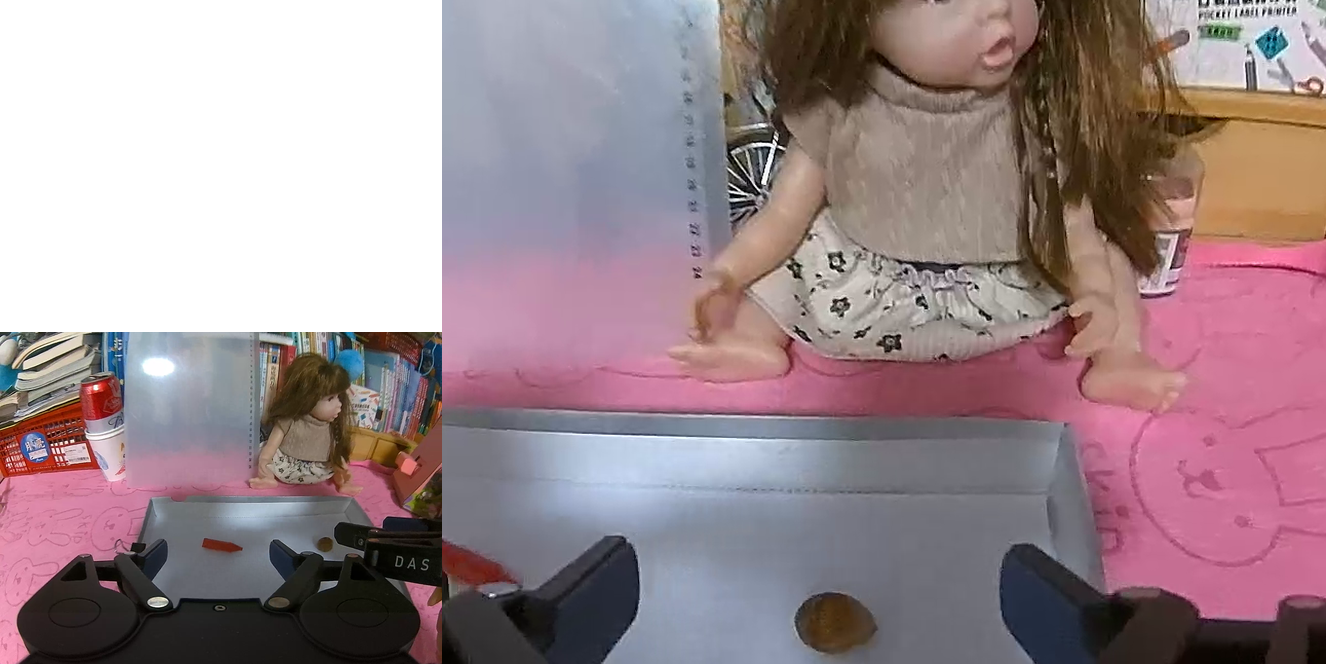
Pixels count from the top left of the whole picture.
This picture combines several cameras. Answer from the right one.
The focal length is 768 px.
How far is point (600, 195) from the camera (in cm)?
34.7
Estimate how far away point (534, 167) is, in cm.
34.4
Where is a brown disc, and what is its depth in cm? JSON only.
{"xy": [833, 621], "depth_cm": 22.5}
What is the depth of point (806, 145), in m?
0.32
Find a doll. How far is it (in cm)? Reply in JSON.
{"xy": [927, 123], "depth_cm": 29.5}
